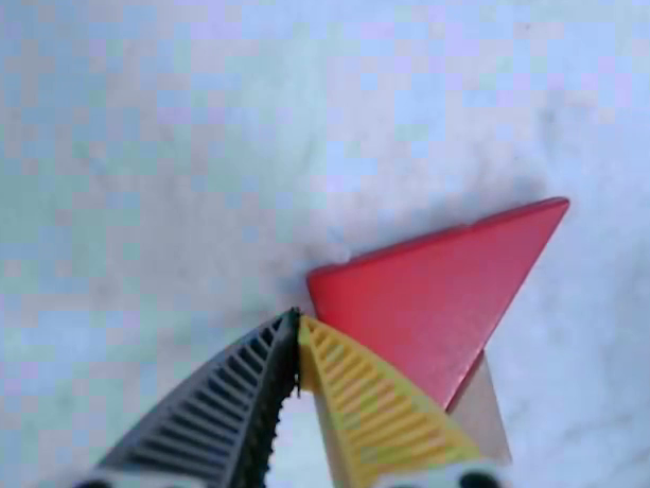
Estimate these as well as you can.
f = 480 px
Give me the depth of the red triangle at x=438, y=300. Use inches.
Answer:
4.7 inches.
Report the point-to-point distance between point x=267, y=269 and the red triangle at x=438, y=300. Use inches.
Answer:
1.7 inches.
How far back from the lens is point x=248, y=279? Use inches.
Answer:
4.9 inches.
